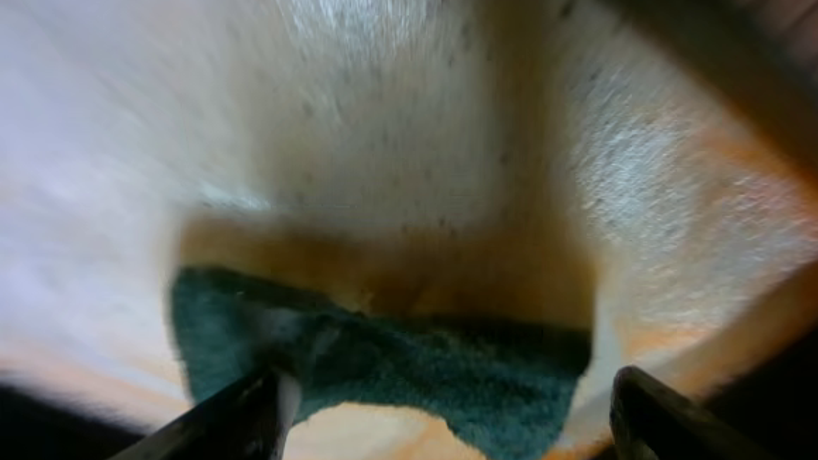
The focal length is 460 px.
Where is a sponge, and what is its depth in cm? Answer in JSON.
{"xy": [487, 373], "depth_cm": 9.9}
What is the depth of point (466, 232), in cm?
10.1
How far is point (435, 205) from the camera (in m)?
0.097
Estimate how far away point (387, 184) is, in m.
0.095
